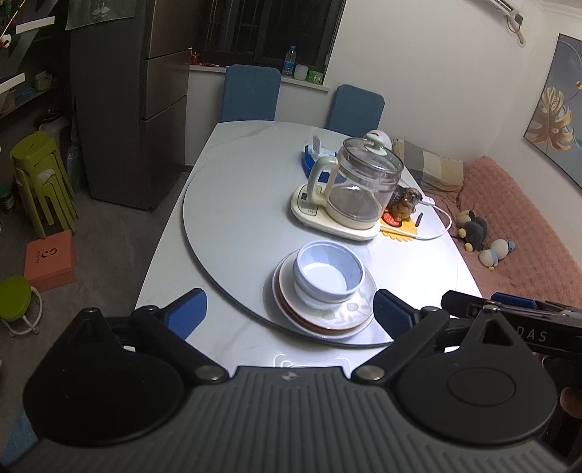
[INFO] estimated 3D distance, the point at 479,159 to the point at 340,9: 1.64 m.
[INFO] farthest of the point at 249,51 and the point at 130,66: The point at 249,51.
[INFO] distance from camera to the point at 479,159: 1.88 m.
